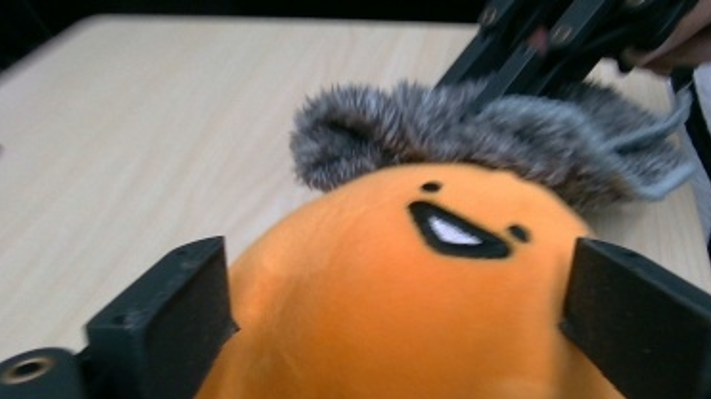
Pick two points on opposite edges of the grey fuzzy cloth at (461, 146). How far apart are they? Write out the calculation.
Real size ≈ 14.1 cm
Edges: (292, 146), (673, 146)
Apparent size = 673 - 292 = 381 px
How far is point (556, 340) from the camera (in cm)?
9.1
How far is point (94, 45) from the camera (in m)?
0.448
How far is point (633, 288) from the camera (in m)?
0.074
